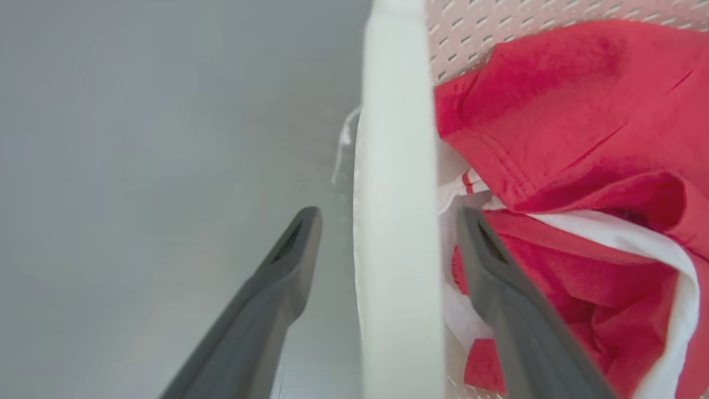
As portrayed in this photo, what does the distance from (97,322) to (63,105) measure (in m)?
0.113

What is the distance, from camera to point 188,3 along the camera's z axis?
0.191 m

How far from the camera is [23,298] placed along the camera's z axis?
175mm

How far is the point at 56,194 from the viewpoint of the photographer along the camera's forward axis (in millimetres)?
178

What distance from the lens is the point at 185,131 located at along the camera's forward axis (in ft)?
0.630

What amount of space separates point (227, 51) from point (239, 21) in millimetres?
19

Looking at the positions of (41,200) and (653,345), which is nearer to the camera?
(653,345)

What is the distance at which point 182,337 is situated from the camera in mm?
192

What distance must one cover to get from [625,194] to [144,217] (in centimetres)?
22.8

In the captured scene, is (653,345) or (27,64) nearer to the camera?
(653,345)

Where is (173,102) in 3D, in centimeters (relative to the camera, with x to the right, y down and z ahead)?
(-9.8, -5.3, 19.0)

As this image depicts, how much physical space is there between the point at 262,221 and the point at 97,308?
9.4 centimetres

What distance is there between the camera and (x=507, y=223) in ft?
0.460

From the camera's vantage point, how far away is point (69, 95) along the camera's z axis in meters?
0.179

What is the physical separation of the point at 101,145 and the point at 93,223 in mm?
41

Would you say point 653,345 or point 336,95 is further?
point 336,95

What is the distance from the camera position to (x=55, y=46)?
0.177m

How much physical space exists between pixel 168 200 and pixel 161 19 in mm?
98

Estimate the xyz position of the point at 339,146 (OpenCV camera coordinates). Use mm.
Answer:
(-9, -32, 207)

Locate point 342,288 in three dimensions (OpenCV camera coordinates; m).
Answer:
(-0.007, 0.051, 0.199)

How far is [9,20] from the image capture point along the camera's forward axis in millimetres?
171
